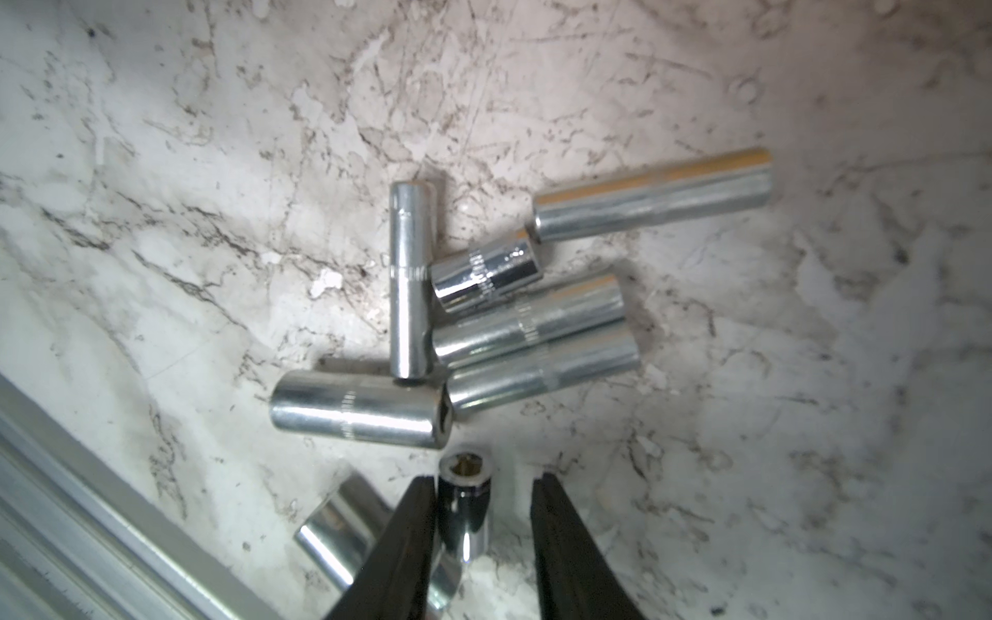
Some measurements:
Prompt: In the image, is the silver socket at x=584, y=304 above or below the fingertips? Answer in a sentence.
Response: The silver socket at x=584, y=304 appears above the fingertips in the image.

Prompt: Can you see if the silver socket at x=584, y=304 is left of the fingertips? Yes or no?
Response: no

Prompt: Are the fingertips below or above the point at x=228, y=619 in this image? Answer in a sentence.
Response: In the image, the fingertips are above the point at x=228, y=619.

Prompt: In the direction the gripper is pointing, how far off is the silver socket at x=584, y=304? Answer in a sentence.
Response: The fingertips would draw level with the silver socket at x=584, y=304 after a forward move of 0.4 inches.

